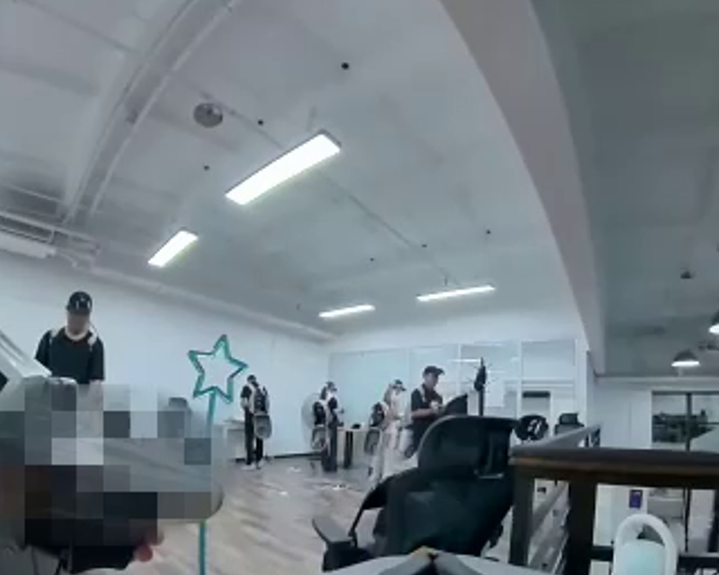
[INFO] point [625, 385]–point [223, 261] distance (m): 7.6
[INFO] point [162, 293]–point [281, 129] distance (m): 3.8
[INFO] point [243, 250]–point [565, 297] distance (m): 5.0
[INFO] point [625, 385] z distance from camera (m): 4.9
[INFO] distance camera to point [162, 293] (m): 5.7
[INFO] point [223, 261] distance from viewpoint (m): 5.9
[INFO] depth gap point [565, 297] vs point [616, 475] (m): 4.1
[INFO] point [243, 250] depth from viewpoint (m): 5.5
